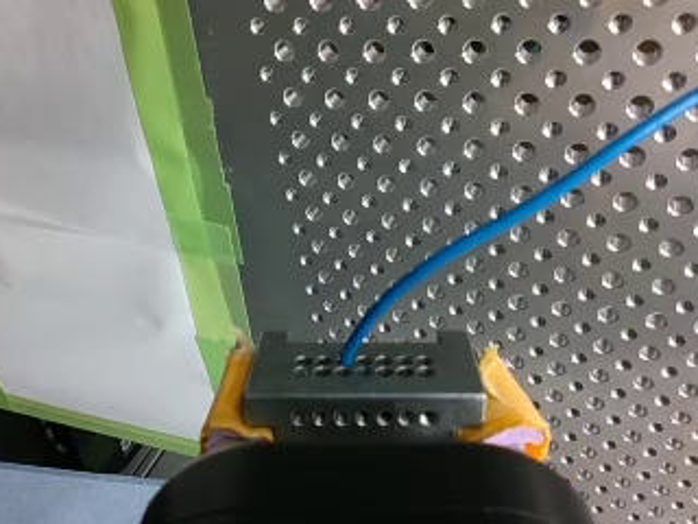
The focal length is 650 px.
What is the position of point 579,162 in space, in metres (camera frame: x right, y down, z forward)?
(0.093, -0.040, 0.267)

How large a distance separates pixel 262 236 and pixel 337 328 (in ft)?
0.230

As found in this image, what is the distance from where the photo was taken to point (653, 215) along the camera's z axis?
0.266 metres

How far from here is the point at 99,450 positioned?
3.357ft

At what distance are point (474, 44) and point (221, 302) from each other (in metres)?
0.217

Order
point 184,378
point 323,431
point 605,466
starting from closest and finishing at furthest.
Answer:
point 323,431
point 605,466
point 184,378

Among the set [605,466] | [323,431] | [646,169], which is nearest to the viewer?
[323,431]

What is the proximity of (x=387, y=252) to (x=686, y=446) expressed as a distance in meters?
0.182

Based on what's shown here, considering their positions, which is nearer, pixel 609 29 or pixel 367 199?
pixel 609 29

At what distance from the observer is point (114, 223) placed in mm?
391

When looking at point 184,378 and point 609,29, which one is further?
point 184,378

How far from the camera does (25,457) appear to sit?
93.5cm

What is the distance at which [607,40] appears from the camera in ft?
0.766

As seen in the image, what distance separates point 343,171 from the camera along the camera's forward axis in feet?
1.004

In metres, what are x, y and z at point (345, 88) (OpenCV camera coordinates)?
(-0.001, -0.073, 0.280)

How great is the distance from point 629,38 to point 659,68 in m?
0.015

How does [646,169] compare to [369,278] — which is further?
[369,278]

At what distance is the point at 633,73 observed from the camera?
23.7 centimetres

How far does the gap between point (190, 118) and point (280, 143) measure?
1.86 inches

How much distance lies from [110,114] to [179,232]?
0.235 ft

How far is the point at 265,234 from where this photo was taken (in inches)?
13.72

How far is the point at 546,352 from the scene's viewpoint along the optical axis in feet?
1.078

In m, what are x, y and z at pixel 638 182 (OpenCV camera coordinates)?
(0.114, -0.031, 0.260)
